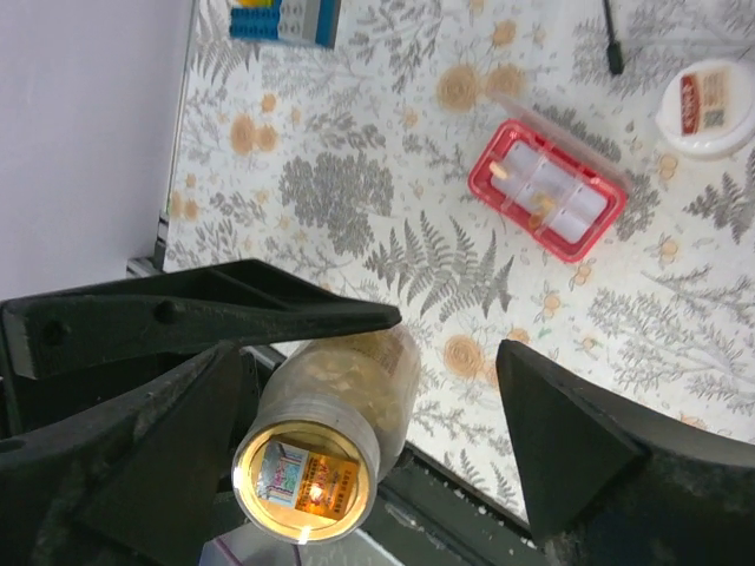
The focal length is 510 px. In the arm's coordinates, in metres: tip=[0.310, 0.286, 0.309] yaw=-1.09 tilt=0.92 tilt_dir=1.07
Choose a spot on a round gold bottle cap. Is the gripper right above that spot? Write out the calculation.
Round gold bottle cap: at (301, 474)
Where the gripper would land: (604, 264)
Error right in the image: about -0.007 m
Error up in the image: about -0.031 m
Image right, in the arm's axes = (cos(yaw), sin(yaw)) = (cos(-1.09), sin(-1.09)) = (0.462, -0.887)
Image up, in the arm's axes = (-sin(yaw), cos(yaw)) = (0.887, 0.462)
Move = error right * image right + error up * image up = -0.007 * (0.462, -0.887) + (-0.031) * (0.887, 0.462) = (-0.031, -0.008) m
Goal = tip + move = (0.310, 0.286) + (-0.031, -0.008) = (0.279, 0.278) m
Length of the move = sqrt((-0.031)^2 + (-0.008)^2) = 0.032 m
Lined up (within 0.02 m)? 0.032 >= 0.02, so no
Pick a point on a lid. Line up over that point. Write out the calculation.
Lid: at (710, 111)
Where the gripper would land: (604, 264)
Error right in the image: about 0.067 m
Error up in the image: about 0.090 m
Image right, in the arm's axes = (cos(yaw), sin(yaw)) = (cos(-1.09), sin(-1.09)) = (0.462, -0.887)
Image up, in the arm's axes = (-sin(yaw), cos(yaw)) = (0.887, 0.462)
Move = error right * image right + error up * image up = 0.067 * (0.462, -0.887) + 0.090 * (0.887, 0.462) = (0.111, -0.018) m
Goal = tip + move = (0.310, 0.286) + (0.111, -0.018) = (0.421, 0.268) m
Length of the move = sqrt(0.111^2 + (-0.018)^2) = 0.112 m
Lined up to begin with (within 0.02 m)? 0.112 >= 0.02, so no
